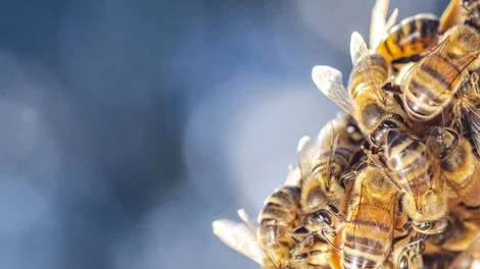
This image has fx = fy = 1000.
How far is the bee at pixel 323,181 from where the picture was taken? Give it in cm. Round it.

11 cm.

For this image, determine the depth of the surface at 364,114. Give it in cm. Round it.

11 cm.

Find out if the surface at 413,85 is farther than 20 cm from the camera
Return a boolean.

False

